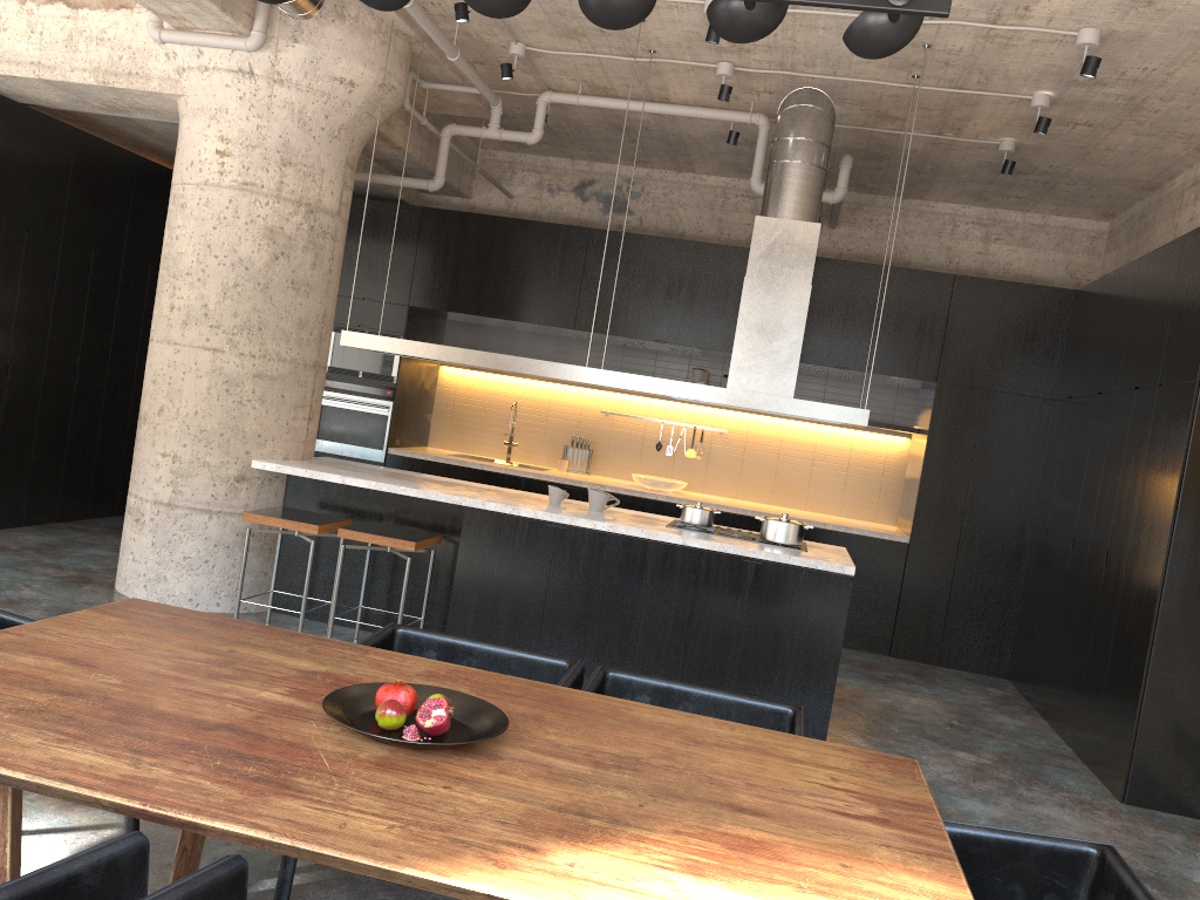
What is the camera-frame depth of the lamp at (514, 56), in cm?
665.2
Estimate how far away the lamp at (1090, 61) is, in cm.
513.1
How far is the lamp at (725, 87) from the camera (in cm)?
640.8
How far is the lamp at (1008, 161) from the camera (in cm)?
703.5
